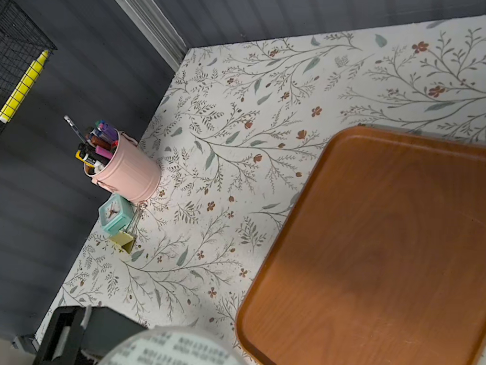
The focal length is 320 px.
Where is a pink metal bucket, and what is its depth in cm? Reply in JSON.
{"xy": [128, 177], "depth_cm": 59.3}
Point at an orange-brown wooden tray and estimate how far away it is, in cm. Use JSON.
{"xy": [381, 287], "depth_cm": 33.9}
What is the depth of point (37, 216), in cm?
68.2
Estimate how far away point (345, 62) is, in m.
0.486
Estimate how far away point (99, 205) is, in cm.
77.3
